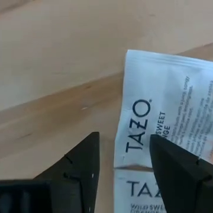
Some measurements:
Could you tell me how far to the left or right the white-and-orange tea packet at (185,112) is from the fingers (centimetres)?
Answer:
right by 3.2 centimeters
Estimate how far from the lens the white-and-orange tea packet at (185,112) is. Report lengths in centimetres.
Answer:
10.7 centimeters
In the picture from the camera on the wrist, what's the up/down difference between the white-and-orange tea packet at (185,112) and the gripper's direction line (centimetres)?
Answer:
up by 1.6 centimeters
